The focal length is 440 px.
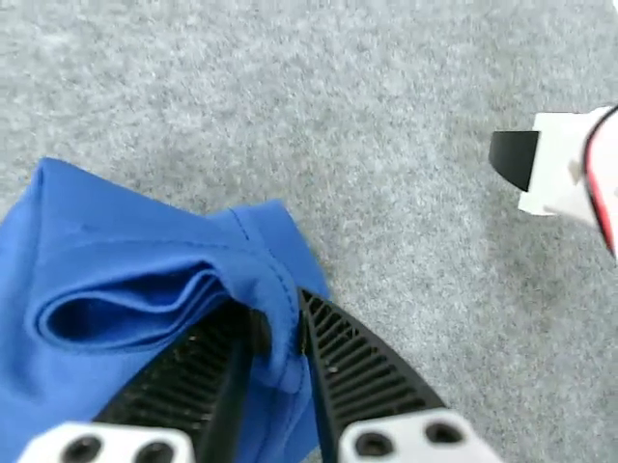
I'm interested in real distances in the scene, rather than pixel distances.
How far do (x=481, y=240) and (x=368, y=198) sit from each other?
0.243 feet

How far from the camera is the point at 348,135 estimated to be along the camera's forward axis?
26.3 cm

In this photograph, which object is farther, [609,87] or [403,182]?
[609,87]

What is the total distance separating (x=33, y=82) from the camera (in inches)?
8.71

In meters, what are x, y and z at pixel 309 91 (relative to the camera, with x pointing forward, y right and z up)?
(0.267, 0.008, 0.082)

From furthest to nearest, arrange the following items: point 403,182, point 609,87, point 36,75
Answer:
1. point 609,87
2. point 403,182
3. point 36,75

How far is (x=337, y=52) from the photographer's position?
0.929 feet

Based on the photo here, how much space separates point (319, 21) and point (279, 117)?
82 mm

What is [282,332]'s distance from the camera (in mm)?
123

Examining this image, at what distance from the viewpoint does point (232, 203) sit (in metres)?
0.228

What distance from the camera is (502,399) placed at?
23.0cm

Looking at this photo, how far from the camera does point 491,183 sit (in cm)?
28.1

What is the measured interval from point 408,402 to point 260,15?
0.257 metres

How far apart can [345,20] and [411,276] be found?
176 millimetres

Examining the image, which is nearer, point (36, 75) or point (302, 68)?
point (36, 75)

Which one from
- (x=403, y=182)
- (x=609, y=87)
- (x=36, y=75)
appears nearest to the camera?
(x=36, y=75)

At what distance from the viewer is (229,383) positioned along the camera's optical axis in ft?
0.304

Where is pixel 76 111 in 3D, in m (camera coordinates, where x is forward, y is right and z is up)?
(0.222, -0.111, 0.058)

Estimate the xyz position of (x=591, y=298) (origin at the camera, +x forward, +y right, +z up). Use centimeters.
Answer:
(27.0, 18.1, -4.4)

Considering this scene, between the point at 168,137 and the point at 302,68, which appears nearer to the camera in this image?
the point at 168,137

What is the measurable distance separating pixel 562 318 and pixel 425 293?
90mm

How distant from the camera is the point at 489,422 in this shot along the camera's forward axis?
224mm
